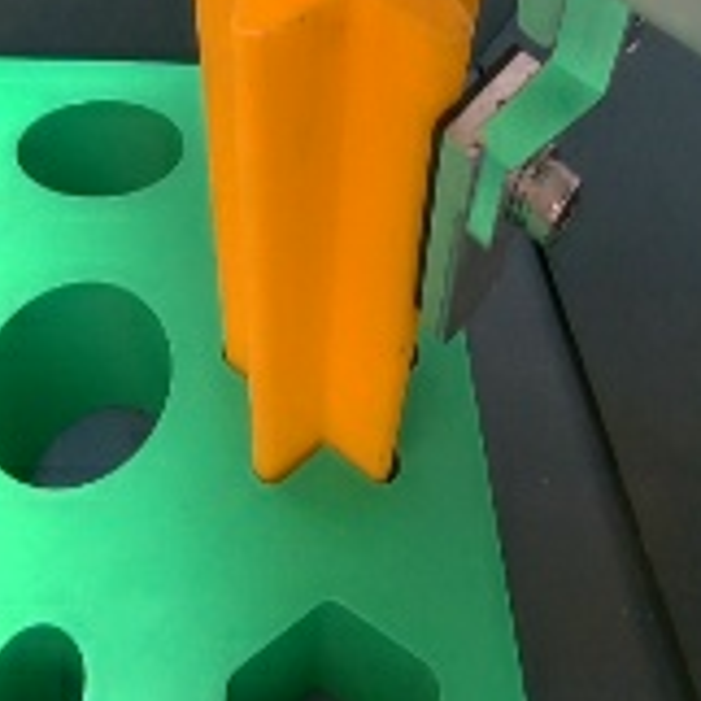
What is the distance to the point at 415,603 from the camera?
0.502 ft

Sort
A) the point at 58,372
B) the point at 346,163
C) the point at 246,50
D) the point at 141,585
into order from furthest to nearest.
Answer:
the point at 58,372, the point at 141,585, the point at 346,163, the point at 246,50

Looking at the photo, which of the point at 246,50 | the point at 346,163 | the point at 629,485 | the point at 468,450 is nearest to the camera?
the point at 246,50

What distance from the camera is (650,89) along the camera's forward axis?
273 millimetres

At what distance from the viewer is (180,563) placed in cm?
15.3

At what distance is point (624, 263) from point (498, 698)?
6.24 inches

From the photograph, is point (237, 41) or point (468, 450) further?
point (468, 450)

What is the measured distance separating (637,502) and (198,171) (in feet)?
0.551

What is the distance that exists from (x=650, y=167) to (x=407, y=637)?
0.184 m

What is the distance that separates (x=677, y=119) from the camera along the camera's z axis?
261 millimetres

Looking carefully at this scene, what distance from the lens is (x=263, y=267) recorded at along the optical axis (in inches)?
5.17

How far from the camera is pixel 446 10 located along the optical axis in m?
0.109

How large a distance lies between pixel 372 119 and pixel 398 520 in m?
0.075

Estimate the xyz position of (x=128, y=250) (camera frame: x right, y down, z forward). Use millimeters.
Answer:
(-65, -22, 197)

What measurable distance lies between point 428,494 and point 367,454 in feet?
0.055

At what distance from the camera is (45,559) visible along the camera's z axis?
0.151 m

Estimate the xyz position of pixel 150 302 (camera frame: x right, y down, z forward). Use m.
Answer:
(-0.056, -0.010, 0.189)

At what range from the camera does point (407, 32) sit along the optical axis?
0.108 m

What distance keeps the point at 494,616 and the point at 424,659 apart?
0.018 meters

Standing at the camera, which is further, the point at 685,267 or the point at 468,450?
the point at 685,267

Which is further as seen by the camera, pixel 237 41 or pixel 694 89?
pixel 694 89

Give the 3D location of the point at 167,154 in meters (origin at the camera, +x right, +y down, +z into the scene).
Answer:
(-0.062, -0.050, 0.227)

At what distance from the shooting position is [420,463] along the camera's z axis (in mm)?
170
